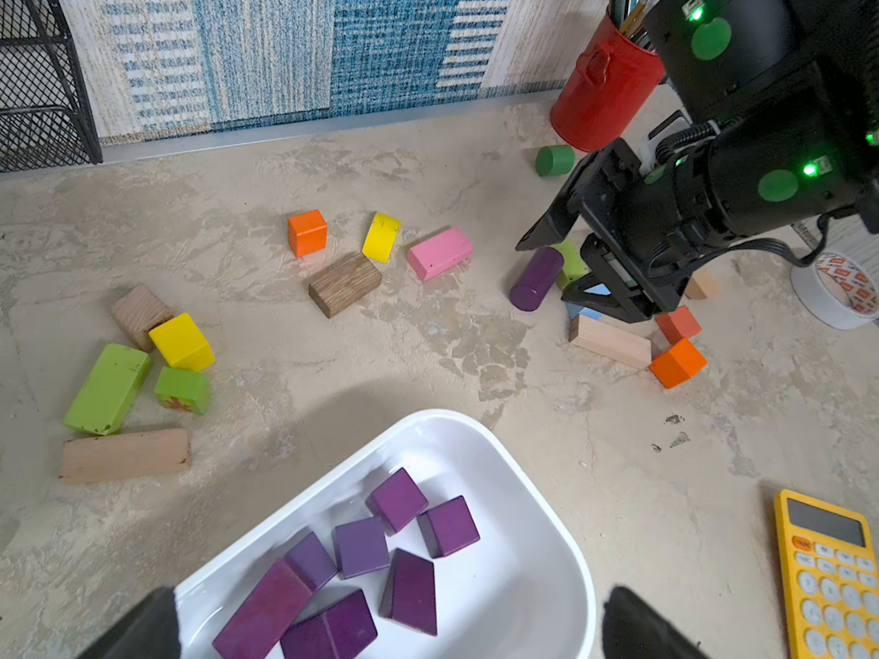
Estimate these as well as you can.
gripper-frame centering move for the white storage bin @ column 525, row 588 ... 9.4 cm right, then 18.8 cm down
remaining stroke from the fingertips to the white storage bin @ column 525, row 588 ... 14.5 cm
